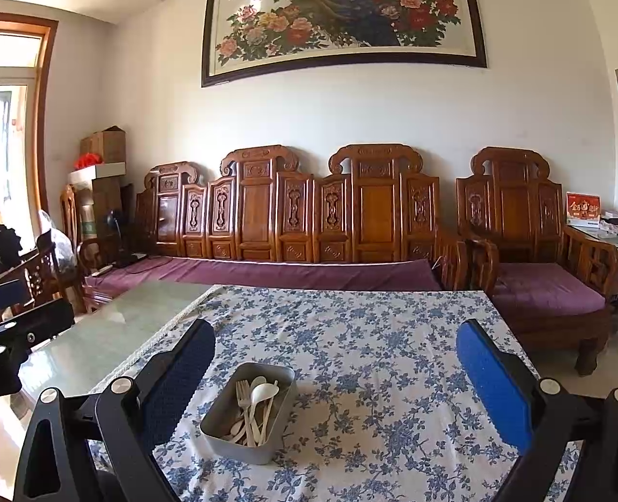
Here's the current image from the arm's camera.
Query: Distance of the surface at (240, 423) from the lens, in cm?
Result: 46.3
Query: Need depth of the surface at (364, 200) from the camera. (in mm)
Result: 1603
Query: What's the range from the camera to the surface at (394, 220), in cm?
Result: 156.3
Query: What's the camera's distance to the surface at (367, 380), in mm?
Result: 575
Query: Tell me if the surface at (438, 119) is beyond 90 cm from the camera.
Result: Yes
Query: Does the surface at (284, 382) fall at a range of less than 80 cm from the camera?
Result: Yes
